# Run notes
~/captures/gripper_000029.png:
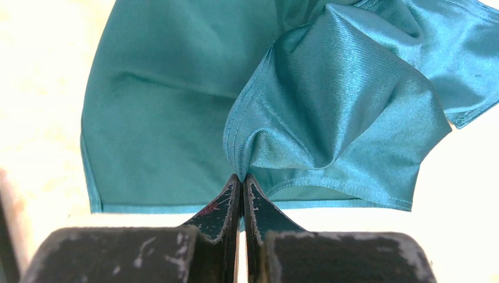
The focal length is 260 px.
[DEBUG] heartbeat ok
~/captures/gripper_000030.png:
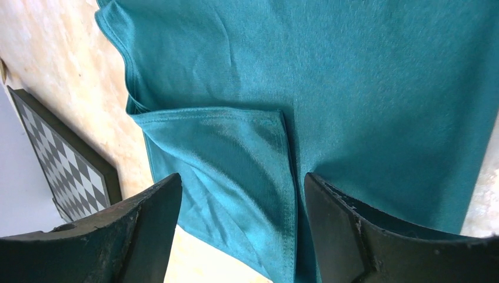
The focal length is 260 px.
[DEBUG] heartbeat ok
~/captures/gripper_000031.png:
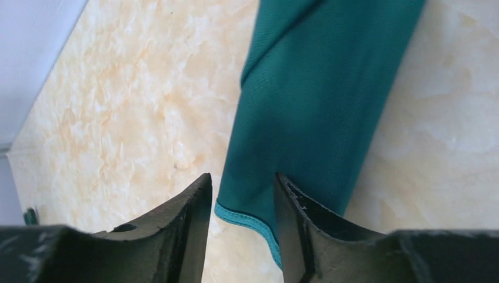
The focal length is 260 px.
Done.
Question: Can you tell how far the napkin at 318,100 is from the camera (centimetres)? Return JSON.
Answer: {"value_cm": 12.5}

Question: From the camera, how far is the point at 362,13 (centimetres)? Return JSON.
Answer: {"value_cm": 10.9}

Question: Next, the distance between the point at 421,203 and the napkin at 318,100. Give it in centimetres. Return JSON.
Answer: {"value_cm": 6.5}

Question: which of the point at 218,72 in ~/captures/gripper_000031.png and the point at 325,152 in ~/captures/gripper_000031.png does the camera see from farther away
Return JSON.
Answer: {"value": "point at 218,72 in ~/captures/gripper_000031.png"}

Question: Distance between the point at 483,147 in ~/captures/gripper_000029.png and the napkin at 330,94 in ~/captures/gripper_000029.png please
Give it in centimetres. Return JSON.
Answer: {"value_cm": 16.9}

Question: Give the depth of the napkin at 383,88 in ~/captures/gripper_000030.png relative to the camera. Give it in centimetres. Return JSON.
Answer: {"value_cm": 10.9}

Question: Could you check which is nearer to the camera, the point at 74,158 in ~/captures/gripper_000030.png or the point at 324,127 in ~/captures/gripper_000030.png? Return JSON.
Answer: {"value": "point at 324,127 in ~/captures/gripper_000030.png"}

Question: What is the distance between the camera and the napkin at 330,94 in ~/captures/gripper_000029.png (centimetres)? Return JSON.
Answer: {"value_cm": 14.4}

